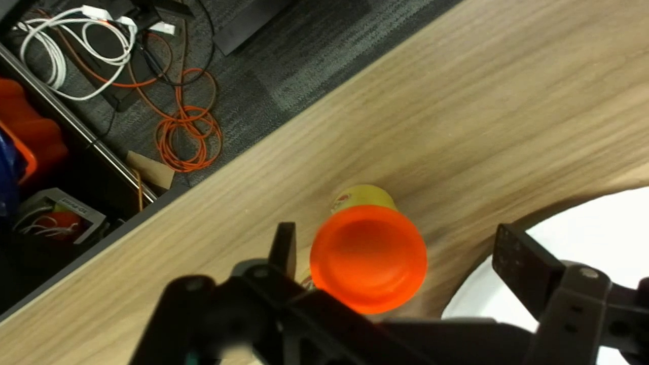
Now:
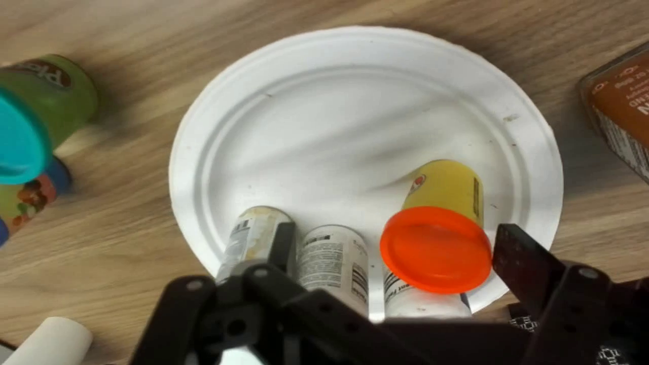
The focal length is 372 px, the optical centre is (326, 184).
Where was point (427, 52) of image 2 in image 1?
out of view
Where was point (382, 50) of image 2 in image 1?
out of view
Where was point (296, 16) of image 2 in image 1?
[552, 197]
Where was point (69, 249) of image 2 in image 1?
out of view
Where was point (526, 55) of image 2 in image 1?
out of view
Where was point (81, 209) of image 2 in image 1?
out of view
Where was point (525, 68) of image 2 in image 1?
out of view
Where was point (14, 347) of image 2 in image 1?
out of view
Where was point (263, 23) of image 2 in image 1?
[522, 206]
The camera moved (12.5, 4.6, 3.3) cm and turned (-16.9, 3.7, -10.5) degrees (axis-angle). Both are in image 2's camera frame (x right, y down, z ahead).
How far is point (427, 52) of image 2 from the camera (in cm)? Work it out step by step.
Same point in image 1: out of view, so can't triangulate
Depth by eye: about 15.7 cm
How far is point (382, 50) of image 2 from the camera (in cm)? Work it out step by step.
Same point in image 1: out of view, so can't triangulate
Depth by eye: about 15.8 cm
